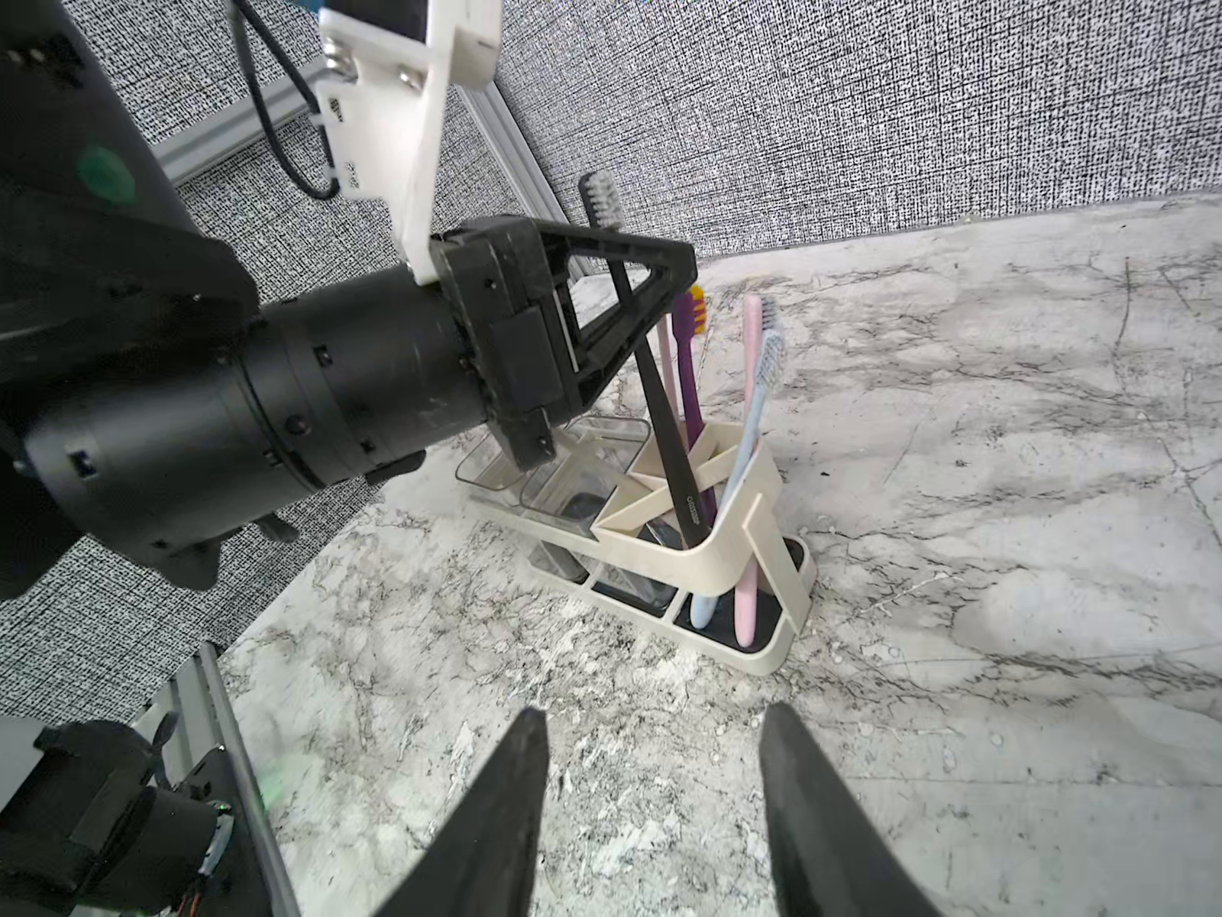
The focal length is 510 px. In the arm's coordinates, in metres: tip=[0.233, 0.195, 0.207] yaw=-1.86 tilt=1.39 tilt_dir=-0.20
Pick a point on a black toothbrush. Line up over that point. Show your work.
Black toothbrush: pixel (599, 192)
Spot straight below the gripper: below the image
Error right in the image ≈ 0.000 m
Error up in the image ≈ 0.172 m
Image right, in the arm's axes = (cos(yaw), sin(yaw)) = (cos(-1.86), sin(-1.86)) = (-0.285, -0.958)
Image up, in the arm's axes = (-sin(yaw), cos(yaw)) = (0.958, -0.285)
Move = error right × image right + error up × image up = 0.000 × (-0.285, -0.958) + 0.172 × (0.958, -0.285) = (0.165, -0.049) m
Target = tip + move = (0.233, 0.195) + (0.165, -0.049) = (0.398, 0.146) m
Distance to move = √(0.165² + (-0.049)²) = 0.172 m
Lined up before moving (within 0.02 m)? 0.172 ≥ 0.02, so no
